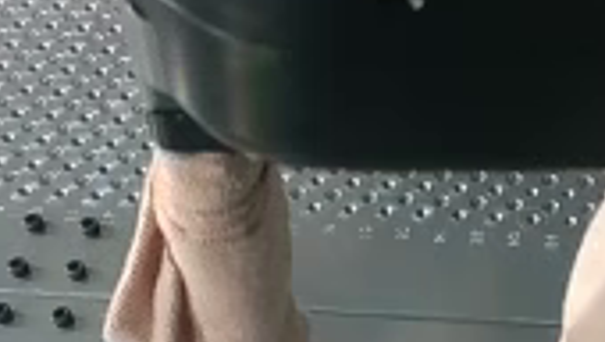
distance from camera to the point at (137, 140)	64cm
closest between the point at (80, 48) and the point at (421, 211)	The point at (421, 211)
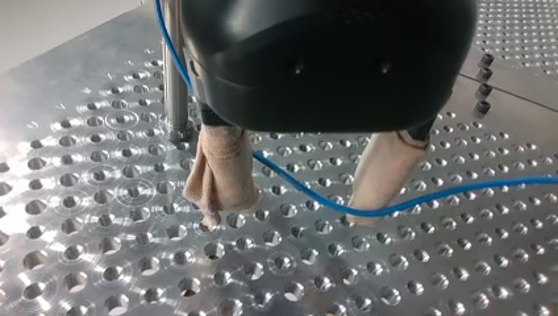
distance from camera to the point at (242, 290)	17cm
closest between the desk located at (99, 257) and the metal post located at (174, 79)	The desk
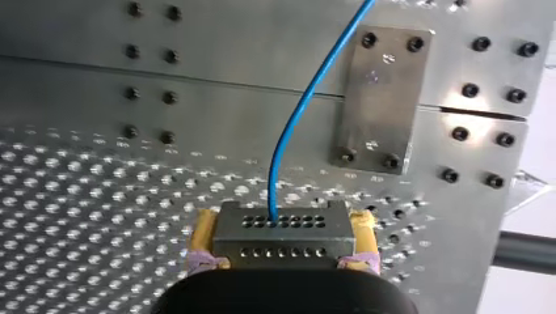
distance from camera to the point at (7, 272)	36cm
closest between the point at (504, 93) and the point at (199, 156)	The point at (504, 93)
